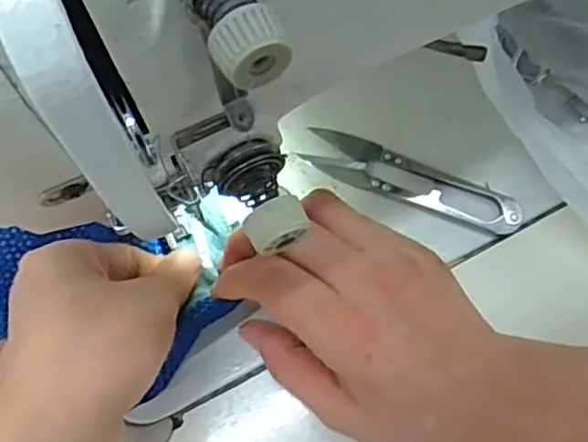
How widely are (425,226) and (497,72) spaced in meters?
0.083

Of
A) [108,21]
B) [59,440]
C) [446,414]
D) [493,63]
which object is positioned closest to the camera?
[108,21]

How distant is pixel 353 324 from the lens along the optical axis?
239 millimetres

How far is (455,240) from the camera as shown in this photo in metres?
0.325

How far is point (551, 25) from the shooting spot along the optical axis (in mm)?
331

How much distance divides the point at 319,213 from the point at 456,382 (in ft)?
0.295

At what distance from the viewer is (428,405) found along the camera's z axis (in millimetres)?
246

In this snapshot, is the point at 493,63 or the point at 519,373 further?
the point at 493,63

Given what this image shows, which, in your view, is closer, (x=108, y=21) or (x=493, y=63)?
(x=108, y=21)

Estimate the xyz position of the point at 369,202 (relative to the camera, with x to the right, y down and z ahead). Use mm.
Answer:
(39, -10, 330)

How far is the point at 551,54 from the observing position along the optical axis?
1.098 ft

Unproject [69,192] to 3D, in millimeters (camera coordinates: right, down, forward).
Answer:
(-63, -8, 177)

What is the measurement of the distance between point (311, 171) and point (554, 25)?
14.8 centimetres

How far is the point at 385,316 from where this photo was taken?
243 millimetres

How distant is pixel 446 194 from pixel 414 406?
5.00 inches

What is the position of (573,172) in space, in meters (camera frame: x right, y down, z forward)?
(0.132, -0.023, 0.297)

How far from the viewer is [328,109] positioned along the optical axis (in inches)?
13.95

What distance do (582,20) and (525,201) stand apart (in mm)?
96

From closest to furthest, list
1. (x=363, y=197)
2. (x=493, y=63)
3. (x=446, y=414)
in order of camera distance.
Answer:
1. (x=446, y=414)
2. (x=493, y=63)
3. (x=363, y=197)

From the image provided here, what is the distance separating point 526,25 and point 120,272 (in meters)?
0.248

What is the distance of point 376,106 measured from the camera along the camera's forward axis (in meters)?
0.347

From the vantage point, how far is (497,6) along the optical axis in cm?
19.8

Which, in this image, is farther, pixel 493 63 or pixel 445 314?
pixel 493 63
